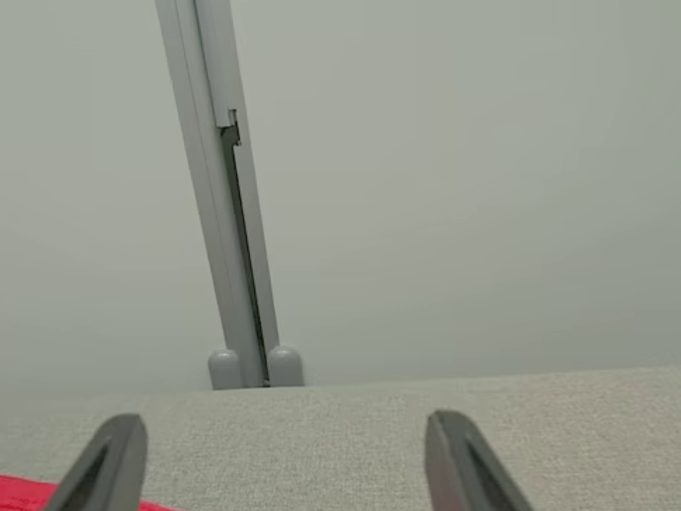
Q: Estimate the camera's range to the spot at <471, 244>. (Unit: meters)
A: Approx. 0.747 m
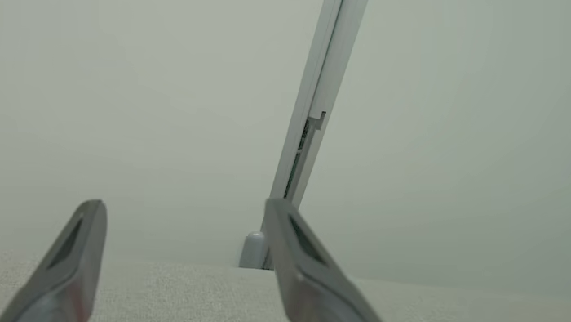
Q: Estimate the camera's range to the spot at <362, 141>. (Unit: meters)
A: Approx. 0.815 m
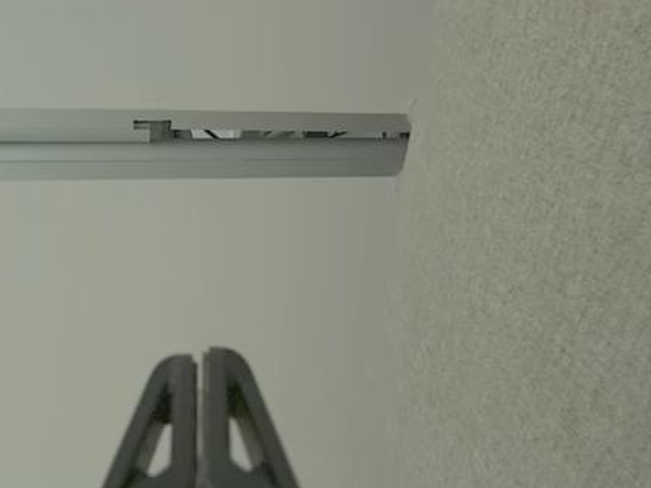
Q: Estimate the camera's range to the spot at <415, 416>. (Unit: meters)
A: Approx. 0.340 m
